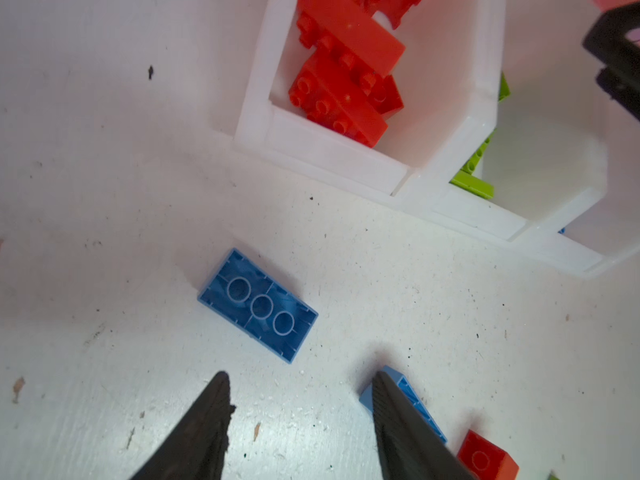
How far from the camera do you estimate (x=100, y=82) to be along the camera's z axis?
0.139 meters

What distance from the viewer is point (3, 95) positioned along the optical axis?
0.121 m

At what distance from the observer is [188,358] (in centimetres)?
15.2

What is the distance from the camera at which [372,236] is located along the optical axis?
21.4 cm

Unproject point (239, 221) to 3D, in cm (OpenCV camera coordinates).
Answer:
(-5.2, -1.1, 16.9)

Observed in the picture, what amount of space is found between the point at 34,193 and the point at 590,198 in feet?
1.140

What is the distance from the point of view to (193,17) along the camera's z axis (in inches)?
6.39

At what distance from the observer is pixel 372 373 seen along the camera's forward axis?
207mm

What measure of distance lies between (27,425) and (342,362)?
172mm

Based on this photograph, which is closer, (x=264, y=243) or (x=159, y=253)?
(x=159, y=253)

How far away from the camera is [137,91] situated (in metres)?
0.146

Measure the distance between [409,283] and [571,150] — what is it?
5.84 inches

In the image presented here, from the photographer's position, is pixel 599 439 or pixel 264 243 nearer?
pixel 264 243

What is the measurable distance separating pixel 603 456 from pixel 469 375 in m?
0.246

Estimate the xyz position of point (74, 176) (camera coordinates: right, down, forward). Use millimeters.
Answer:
(-129, -31, 132)

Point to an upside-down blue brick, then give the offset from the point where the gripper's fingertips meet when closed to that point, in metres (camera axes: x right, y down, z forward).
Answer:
(258, 305), offset (-0.028, -0.015, 0.056)

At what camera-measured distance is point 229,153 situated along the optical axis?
16.8cm
